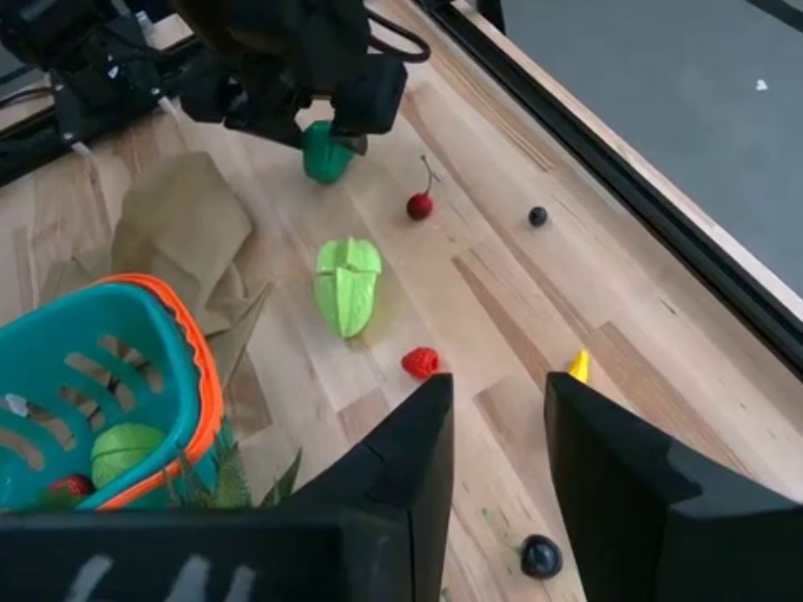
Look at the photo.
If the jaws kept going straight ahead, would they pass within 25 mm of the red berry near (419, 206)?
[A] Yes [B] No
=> B
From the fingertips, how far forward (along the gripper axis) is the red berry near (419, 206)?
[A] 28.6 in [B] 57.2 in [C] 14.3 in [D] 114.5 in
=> C
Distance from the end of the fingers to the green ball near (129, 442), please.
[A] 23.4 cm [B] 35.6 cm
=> B
